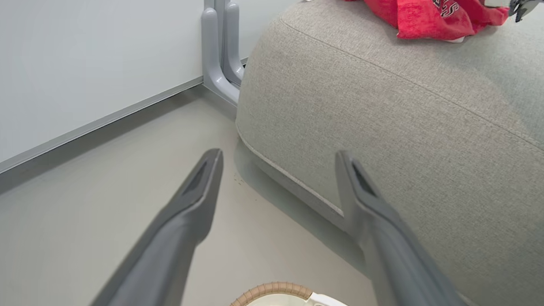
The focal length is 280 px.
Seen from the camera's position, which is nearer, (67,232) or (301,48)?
(301,48)

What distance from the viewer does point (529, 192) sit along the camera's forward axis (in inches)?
10.20

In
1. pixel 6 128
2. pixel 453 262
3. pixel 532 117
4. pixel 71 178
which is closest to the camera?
pixel 532 117

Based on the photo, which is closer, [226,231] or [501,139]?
[501,139]

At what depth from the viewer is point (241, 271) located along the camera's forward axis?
1.440ft

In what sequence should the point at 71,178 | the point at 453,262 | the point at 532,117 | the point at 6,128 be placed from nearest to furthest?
the point at 532,117 → the point at 453,262 → the point at 6,128 → the point at 71,178

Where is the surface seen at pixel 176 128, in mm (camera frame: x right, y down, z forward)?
(-210, -53, 620)

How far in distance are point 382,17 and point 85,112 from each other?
0.50 metres

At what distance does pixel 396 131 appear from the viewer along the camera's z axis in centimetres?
31.0

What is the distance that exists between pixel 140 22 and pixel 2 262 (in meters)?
0.42

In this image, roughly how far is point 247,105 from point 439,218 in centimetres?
29.4

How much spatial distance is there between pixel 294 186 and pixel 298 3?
0.28 metres

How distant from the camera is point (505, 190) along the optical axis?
0.880ft

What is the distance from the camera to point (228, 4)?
598 millimetres

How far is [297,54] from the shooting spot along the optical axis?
13.98 inches

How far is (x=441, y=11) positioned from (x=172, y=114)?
1.782 feet

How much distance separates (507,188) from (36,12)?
0.58 m

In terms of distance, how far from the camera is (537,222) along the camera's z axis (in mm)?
260

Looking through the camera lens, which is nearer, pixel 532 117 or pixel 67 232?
pixel 532 117

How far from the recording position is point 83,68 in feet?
1.45

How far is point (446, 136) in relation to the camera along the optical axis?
28.9cm

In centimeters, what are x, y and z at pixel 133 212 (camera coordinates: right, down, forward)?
(-22.9, 9.9, 47.0)

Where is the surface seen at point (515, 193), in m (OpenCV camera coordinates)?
(0.232, 0.039, 0.265)
